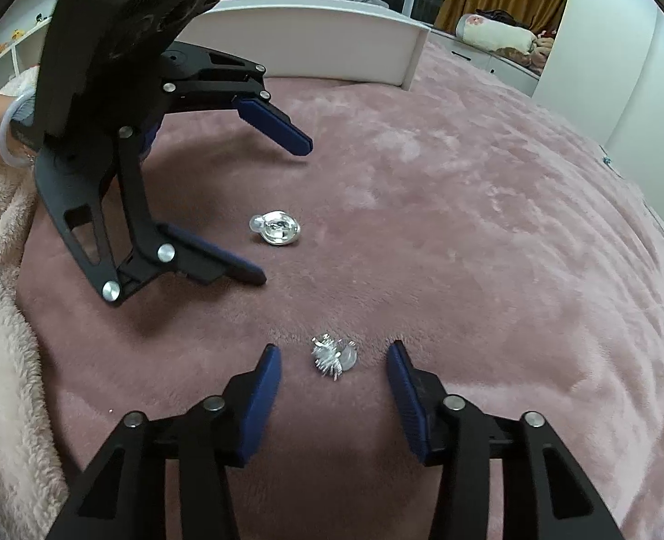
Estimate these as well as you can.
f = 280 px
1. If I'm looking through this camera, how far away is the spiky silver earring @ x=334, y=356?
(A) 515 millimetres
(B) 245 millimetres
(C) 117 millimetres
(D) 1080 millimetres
C
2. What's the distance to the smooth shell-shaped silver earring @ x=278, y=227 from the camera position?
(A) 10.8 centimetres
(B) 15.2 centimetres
B
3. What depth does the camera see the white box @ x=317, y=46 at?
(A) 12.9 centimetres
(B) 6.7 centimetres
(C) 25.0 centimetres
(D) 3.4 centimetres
C
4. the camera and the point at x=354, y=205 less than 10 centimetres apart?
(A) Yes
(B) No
B
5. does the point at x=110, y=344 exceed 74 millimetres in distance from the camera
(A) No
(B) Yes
B
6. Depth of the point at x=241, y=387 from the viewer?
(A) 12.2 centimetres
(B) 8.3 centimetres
B
